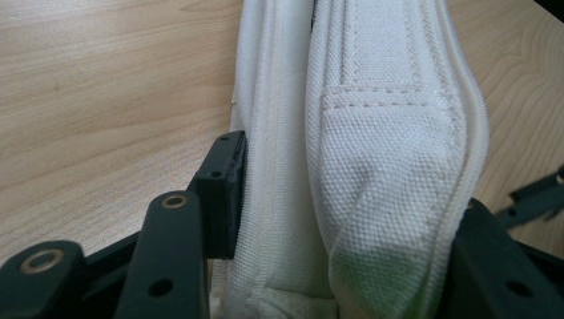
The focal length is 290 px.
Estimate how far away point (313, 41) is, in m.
0.093
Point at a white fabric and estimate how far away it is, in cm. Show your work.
Position in the image: (390, 109)
Endpoints: (248, 158), (482, 158)
Apparent size = 482 - 248 = 234 px
Real size ~ 6.7 cm
Depth = focal length * real size / apparent size = 290 * 6.7 / 234 = 8.3 cm
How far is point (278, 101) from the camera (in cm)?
10.9
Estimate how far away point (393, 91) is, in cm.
8.1
